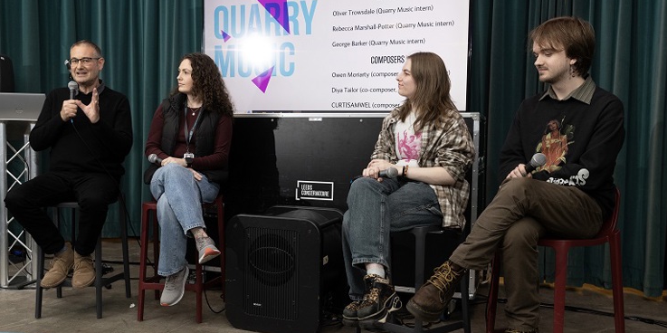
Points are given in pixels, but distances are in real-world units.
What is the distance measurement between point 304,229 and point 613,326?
1450 mm

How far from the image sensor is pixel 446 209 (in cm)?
210

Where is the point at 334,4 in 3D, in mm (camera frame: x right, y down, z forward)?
(5, -972, 3449)

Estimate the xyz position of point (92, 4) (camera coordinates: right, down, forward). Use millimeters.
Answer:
(-1817, -1219, 4311)

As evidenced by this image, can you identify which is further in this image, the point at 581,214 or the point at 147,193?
the point at 147,193

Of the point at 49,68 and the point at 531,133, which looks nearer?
the point at 531,133

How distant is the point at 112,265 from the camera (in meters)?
3.60

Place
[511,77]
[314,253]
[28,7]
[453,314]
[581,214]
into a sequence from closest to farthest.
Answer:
[581,214] → [314,253] → [453,314] → [511,77] → [28,7]

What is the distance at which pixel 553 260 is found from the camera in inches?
125

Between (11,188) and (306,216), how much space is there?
184 cm

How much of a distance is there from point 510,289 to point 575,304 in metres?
1.31

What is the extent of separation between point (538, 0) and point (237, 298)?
2.26 meters

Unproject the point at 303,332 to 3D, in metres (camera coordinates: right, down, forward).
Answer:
(-0.12, 0.67, 2.32)

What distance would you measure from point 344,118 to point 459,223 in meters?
0.94

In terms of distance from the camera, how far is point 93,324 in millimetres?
2488

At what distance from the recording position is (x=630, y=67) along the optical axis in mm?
3033

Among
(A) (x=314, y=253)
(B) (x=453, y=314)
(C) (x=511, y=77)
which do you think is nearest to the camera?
(A) (x=314, y=253)

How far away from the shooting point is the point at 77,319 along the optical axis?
255 centimetres

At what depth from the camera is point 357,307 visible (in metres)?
1.93

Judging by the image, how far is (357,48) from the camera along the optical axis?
11.2 ft

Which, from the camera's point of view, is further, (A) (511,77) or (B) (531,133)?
(A) (511,77)

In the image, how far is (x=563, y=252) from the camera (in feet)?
5.99

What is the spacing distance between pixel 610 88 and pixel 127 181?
3298 mm
